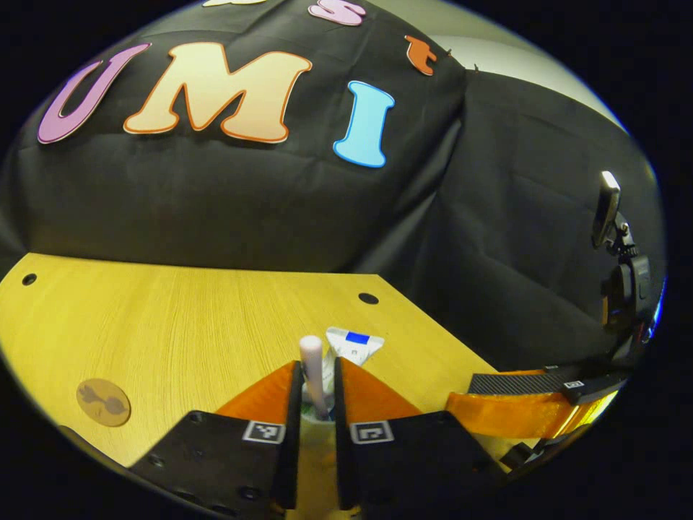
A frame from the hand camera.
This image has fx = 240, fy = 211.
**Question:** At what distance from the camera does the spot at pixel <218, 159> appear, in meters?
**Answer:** Approximately 0.394 meters.

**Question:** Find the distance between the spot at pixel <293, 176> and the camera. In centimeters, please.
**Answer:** The camera is 49.0 centimeters from the spot at pixel <293, 176>.

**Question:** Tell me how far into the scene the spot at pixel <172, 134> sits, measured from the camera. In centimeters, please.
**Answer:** 30.2 centimeters.

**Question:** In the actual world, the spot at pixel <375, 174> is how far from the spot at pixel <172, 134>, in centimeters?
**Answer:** Close to 51.8 centimeters.

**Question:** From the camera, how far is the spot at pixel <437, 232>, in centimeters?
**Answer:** Depth: 75.4 centimeters.

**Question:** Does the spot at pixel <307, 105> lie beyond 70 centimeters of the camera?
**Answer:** no

